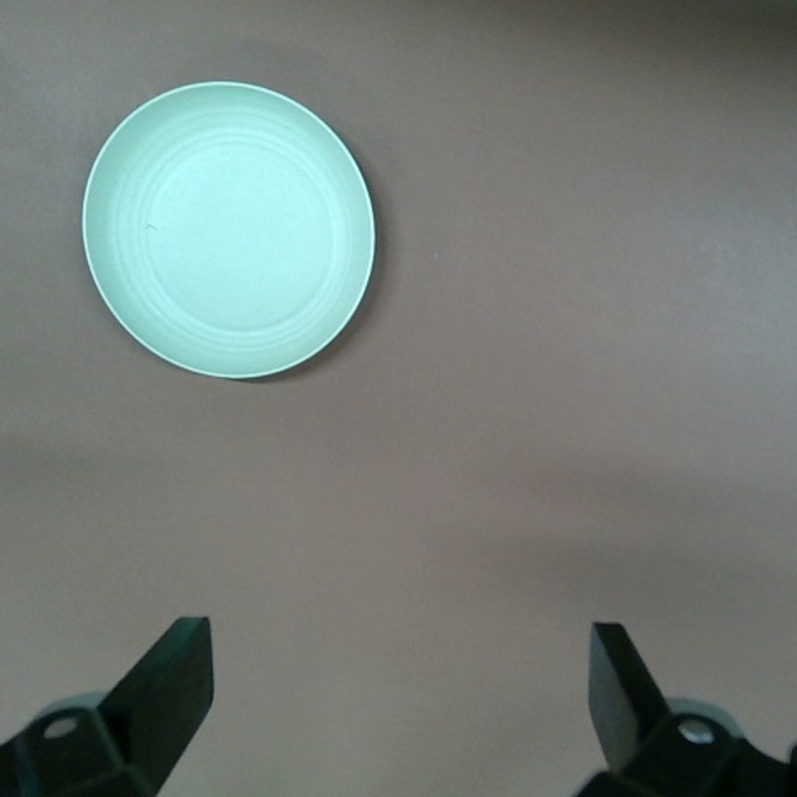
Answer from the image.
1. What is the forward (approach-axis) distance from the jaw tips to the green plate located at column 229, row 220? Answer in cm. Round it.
Around 38 centimeters
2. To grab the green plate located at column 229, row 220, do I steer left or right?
Left
